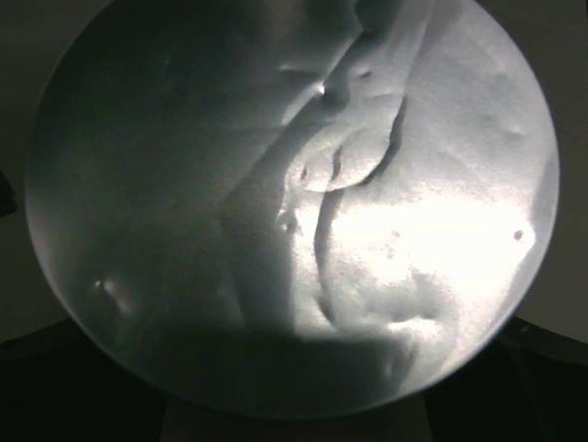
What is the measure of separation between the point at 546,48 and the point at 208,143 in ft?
0.652

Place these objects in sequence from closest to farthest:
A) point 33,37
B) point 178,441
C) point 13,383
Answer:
point 13,383, point 178,441, point 33,37

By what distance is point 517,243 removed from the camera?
0.188ft

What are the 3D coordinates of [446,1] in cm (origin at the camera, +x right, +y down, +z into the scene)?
(2.7, -3.9, 6.8)

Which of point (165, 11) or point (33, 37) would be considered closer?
point (165, 11)

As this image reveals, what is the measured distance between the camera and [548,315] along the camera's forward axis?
148mm

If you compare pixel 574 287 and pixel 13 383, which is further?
pixel 574 287

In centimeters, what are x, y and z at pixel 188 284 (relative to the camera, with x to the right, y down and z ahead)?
(-1.5, 0.9, 5.6)

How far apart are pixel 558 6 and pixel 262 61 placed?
207 millimetres

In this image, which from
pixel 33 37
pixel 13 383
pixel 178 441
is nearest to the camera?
pixel 13 383

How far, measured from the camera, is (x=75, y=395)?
0.064m

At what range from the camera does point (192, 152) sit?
6.1 cm

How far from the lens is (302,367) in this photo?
5.4 cm

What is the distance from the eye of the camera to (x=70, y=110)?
63mm

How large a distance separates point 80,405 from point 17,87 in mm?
180

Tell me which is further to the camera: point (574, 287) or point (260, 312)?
point (574, 287)

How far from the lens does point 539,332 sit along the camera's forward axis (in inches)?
3.16

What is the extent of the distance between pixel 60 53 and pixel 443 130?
0.201 meters

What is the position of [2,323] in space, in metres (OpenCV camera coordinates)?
(-0.115, 0.040, 0.149)

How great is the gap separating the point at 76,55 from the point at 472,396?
3.84 inches

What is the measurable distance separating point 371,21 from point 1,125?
18.6cm

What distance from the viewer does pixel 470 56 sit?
0.215ft

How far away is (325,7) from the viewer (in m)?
0.068
